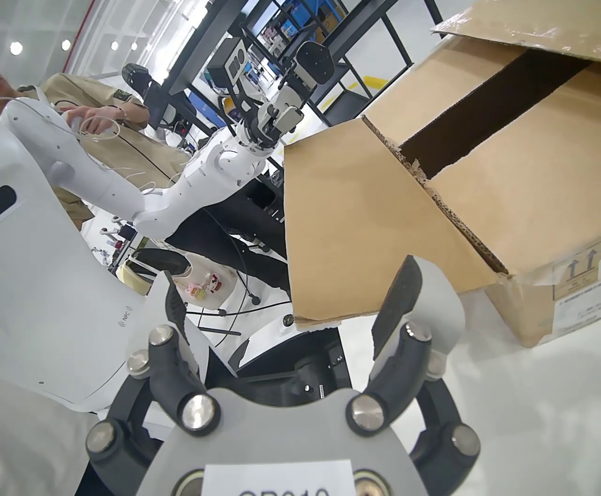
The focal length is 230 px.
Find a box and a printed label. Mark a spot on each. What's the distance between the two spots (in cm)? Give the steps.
Box: pixel (491, 181), depth ≈ 13.9 cm
Printed label: pixel (312, 477), depth ≈ 5.4 cm
Offset across the image ≈ 16.0 cm
Depth offset = 13.9 − 5.4 = 8.5 cm
Distance = √(offset across the image² + depth offset²) = √(16.0² + 8.5²) = 18.1 cm
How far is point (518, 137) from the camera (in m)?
0.134
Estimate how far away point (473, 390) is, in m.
0.226
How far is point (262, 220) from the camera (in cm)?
97.2
